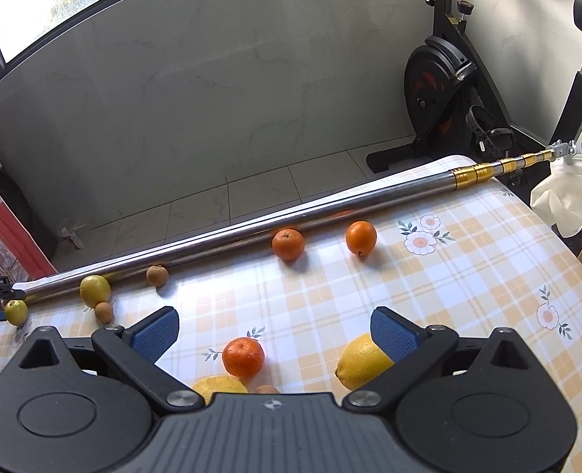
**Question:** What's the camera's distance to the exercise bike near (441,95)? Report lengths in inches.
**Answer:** I'd estimate 34.8 inches.

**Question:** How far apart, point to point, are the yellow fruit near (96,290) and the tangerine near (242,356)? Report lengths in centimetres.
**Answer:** I'd say 23.5 centimetres.

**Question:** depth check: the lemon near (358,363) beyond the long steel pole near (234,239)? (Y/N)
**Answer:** N

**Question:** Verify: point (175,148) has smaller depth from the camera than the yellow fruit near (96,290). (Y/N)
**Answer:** N

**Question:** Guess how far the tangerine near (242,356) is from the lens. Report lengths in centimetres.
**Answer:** I'd say 25.4 centimetres.

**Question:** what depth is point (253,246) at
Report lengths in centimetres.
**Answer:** Roughly 39.4 centimetres.

